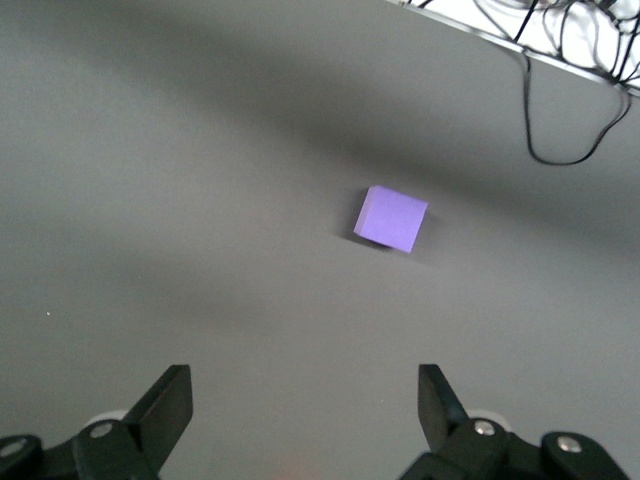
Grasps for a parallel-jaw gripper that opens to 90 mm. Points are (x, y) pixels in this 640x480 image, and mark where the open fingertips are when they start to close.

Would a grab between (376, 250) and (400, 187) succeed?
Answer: Yes

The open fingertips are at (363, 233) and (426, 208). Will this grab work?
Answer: No

